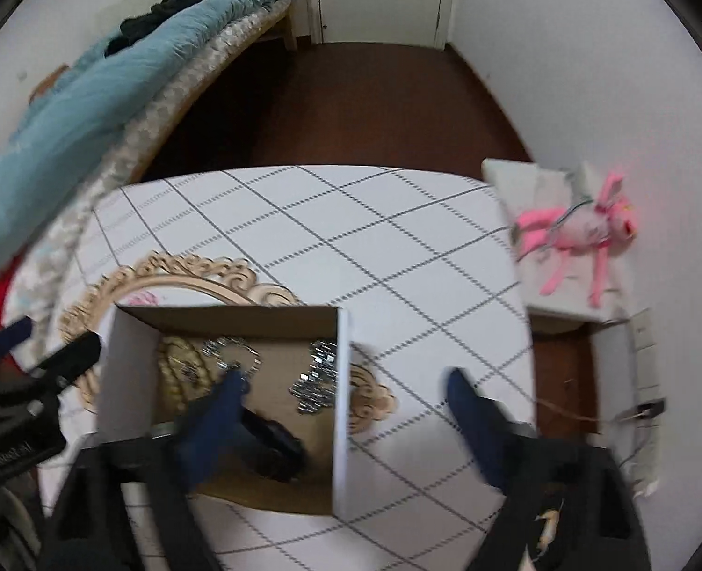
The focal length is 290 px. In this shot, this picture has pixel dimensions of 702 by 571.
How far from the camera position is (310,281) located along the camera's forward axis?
0.250 m

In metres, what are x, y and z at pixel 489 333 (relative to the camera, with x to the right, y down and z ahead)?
(0.121, 0.041, 0.229)

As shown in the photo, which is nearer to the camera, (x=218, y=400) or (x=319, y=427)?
(x=218, y=400)

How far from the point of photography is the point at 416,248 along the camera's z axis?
0.264 m

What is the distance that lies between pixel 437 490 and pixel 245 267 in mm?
256

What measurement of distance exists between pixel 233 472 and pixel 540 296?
1.960 feet

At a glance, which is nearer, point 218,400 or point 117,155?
point 218,400

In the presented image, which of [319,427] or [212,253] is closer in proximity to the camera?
[319,427]

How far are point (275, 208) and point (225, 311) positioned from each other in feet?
0.484

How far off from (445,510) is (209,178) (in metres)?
0.424

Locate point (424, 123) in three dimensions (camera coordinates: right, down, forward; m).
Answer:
(0.311, -0.678, 1.048)

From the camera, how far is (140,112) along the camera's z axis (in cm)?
40.3

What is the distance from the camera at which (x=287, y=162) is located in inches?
37.30

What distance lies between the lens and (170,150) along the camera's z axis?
1.006 metres

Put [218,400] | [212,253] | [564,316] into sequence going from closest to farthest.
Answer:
[218,400] < [212,253] < [564,316]

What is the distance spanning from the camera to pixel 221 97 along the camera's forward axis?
1183mm

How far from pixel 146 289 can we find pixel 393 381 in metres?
0.261

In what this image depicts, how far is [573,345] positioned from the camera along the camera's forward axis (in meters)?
0.644

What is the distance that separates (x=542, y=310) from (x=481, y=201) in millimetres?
356

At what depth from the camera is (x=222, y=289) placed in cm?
24.8

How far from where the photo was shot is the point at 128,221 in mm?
289

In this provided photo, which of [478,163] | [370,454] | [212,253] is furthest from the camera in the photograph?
[478,163]

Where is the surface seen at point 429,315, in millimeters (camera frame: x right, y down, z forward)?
(66, 25, 237)
